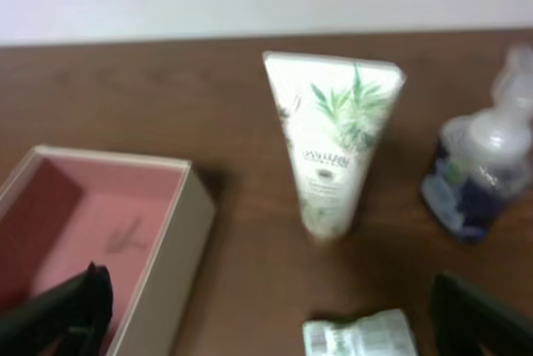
Give the coordinates of the white tube relative to where the fingertips meet when the gripper is closed, in centimetres, camera axes x right, y up, z backward. -> (3.7, 8.2, -8.7)
Please report the offset of the green packet from the fingertips as a signed x, y, z triple in centimetres along the camera axes x right, y up, z backward. -> (8.5, -9.2, -15.9)
